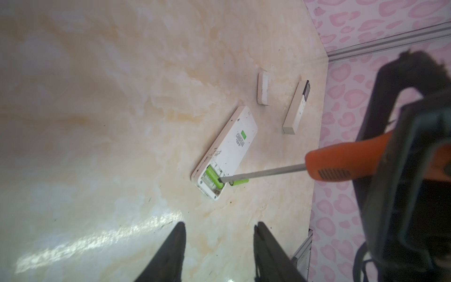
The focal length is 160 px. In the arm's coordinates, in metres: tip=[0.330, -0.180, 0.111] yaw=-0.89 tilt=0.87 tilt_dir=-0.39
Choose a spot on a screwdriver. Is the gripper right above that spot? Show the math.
Screwdriver: at (348, 161)
Where the gripper would land: (147, 186)
Offset right in the picture ≈ 0.053 m
Offset up in the picture ≈ 0.040 m
Picture right, in the arm's axes = (cos(yaw), sin(yaw)) = (cos(-0.89), sin(-0.89)) = (0.629, -0.777)
Picture up, in the arm's axes = (-sin(yaw), cos(yaw)) = (0.777, 0.629)
Move = offset right * picture right + offset up * picture up = 0.053 * (0.629, -0.777) + 0.040 * (0.777, 0.629) = (0.064, -0.016) m
Goal = tip + move = (0.330, -0.180) + (0.064, -0.016) = (0.394, -0.196) m
Distance to move = sqrt(0.064^2 + (-0.016)^2) = 0.066 m
Lined up (within 0.02 m)? 0.066 >= 0.02, so no
